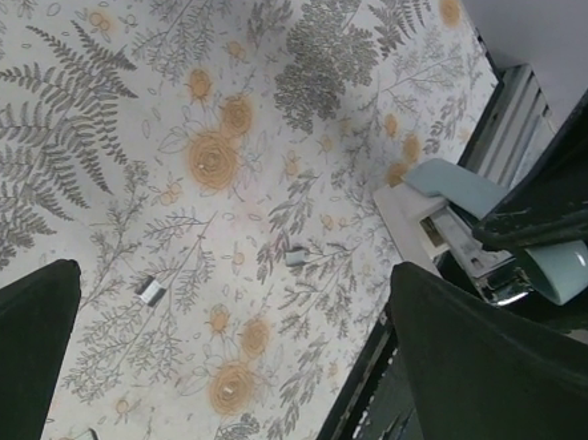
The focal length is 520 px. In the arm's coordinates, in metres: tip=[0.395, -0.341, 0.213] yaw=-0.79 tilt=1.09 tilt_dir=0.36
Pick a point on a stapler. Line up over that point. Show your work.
Stapler: pixel (431, 212)
Going straight down, the gripper lands at: (28, 249)
Error right in the picture ≈ 0.107 m
Error up in the picture ≈ 0.020 m
Picture right, in the arm's axes = (cos(yaw), sin(yaw)) = (cos(-0.79), sin(-0.79)) = (0.704, -0.710)
Picture up, in the arm's axes = (-sin(yaw), cos(yaw)) = (0.710, 0.704)
Move = error right × picture right + error up × picture up = 0.107 × (0.704, -0.710) + 0.020 × (0.710, 0.704) = (0.090, -0.062) m
New position = tip + move = (0.395, -0.341) + (0.090, -0.062) = (0.485, -0.403) m
Distance to move = √(0.090² + (-0.062)²) = 0.109 m
Lined up before the move (within 0.02 m)? 0.109 ≥ 0.02, so no
